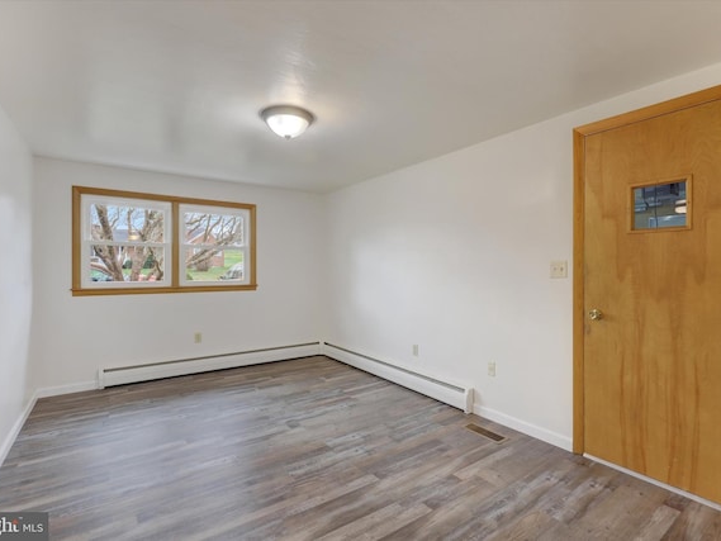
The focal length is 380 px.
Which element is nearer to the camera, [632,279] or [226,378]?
[632,279]

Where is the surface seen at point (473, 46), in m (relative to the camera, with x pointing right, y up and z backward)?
(0.56, 1.11, -1.86)

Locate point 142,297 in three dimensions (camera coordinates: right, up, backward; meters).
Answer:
(-2.46, -0.30, -4.31)

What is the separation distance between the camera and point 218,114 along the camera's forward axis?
2.70 m

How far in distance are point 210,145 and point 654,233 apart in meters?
3.39

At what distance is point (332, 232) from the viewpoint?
17.9 ft

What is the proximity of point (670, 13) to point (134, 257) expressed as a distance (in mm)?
4854

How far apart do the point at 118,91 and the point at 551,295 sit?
10.4 feet

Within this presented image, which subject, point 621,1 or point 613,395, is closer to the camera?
point 621,1

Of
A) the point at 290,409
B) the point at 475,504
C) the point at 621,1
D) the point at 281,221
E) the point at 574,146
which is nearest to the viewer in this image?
the point at 621,1

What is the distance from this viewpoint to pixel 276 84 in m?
2.25

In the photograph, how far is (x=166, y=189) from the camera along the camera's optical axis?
14.5 feet

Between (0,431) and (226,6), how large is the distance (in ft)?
9.63

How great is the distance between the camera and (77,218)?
13.0 ft

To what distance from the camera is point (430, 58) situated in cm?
197

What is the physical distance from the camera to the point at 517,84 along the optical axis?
7.34ft

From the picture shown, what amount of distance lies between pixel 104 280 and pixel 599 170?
4.73m

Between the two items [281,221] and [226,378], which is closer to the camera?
[226,378]

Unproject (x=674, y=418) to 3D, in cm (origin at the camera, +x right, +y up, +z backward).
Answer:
(178, -84, -212)

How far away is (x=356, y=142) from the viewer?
3.30 metres

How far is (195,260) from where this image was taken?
4724 mm

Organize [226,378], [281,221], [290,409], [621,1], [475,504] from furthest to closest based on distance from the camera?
[281,221] > [226,378] > [290,409] > [475,504] > [621,1]

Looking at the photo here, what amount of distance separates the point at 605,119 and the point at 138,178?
4.45 m
